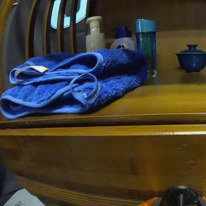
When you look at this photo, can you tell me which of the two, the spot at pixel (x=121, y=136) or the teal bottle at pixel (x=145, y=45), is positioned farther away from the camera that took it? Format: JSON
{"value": "teal bottle at pixel (x=145, y=45)"}
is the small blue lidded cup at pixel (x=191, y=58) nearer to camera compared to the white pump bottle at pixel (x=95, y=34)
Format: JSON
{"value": true}
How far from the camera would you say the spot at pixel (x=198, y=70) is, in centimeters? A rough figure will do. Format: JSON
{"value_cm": 30}
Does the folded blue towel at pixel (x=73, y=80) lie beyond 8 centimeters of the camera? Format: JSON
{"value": true}
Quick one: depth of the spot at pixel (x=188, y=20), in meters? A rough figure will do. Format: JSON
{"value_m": 0.37}
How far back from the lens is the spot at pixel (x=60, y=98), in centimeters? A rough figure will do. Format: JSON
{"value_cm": 17}
